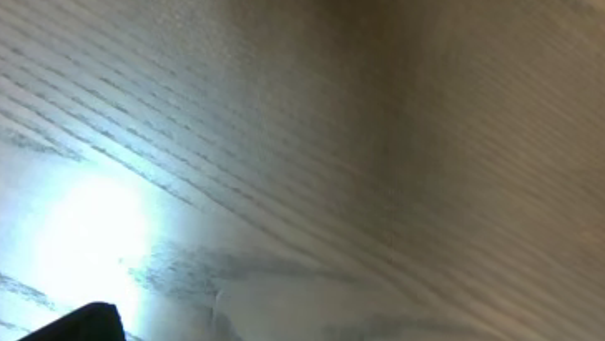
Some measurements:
1. Checking: how far is the surface at (30, 113) from my camera right now?
The camera is 246 millimeters from the surface at (30, 113).
2. For the surface at (87, 50) and the surface at (361, 238), which is farther from the camera?
The surface at (361, 238) is the more distant one.
3. Say the depth of the surface at (253, 153).
About 264 millimeters from the camera.
4. How far off is the surface at (201, 215) from whoever took this picture?
The camera is 268 millimeters from the surface at (201, 215).
5. What depth would a depth sensor at the camera report for the surface at (9, 163)?
The camera is 251 millimeters from the surface at (9, 163).
6. Depth reading at the surface at (469, 203)?
It's roughly 287 millimeters from the lens.
7. need distance the surface at (201, 215) to the surface at (253, 153)
39 millimeters
